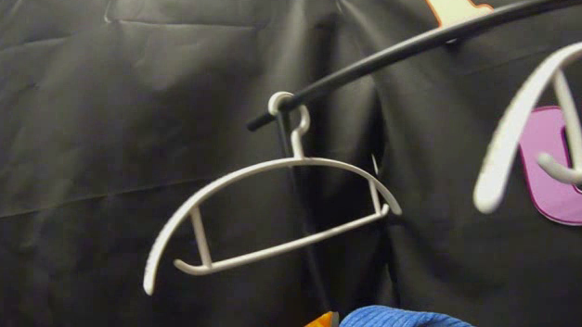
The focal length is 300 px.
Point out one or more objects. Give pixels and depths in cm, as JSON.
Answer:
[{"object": "black rail", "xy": [457, 31], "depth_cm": 20.5}]

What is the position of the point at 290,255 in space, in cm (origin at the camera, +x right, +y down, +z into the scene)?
(-0.6, 19.0, 52.1)

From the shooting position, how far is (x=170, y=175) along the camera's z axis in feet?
1.515

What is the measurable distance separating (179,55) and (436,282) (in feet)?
2.664

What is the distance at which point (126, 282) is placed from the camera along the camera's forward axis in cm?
38.7

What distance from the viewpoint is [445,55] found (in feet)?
1.932

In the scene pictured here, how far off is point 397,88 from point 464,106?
0.195m

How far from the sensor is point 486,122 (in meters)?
0.521

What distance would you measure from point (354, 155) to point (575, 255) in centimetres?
56.0

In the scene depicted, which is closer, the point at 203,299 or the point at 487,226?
the point at 203,299

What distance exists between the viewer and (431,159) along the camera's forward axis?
635 millimetres

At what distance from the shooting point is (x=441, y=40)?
0.217 m

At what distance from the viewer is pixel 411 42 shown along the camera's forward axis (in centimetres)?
23.3

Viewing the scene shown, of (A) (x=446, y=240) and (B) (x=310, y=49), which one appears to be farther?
(B) (x=310, y=49)

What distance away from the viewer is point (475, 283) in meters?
0.524

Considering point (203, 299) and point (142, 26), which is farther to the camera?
point (142, 26)

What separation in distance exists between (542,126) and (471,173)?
0.200m

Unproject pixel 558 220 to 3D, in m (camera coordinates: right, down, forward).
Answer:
(0.526, 0.128, 0.404)
